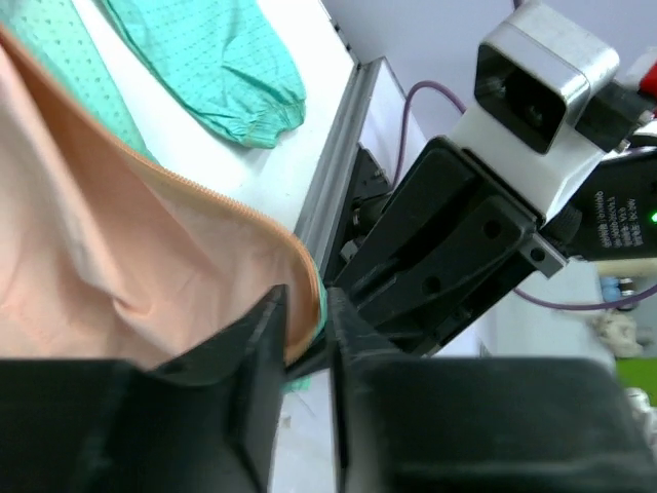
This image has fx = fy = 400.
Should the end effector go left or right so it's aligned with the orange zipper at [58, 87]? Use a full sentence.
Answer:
With respect to the fingers, the orange zipper at [58, 87] is located on the left.
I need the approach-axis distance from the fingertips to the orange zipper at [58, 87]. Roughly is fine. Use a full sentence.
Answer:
Moving straight along its axis, the tool tip reaches the level of the orange zipper at [58, 87] after 0.09 m.
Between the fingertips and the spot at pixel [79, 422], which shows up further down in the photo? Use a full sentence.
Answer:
The spot at pixel [79, 422] is further down in the photo.
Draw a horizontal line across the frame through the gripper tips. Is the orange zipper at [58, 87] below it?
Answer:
No.
